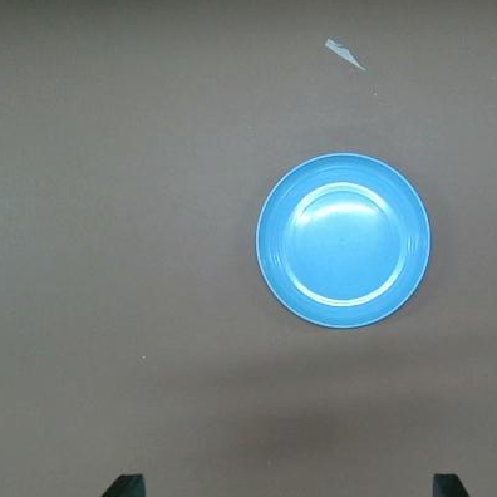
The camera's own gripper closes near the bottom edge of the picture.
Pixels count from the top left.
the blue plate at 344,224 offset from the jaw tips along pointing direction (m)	0.42
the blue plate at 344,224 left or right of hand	right
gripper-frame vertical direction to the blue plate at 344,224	up
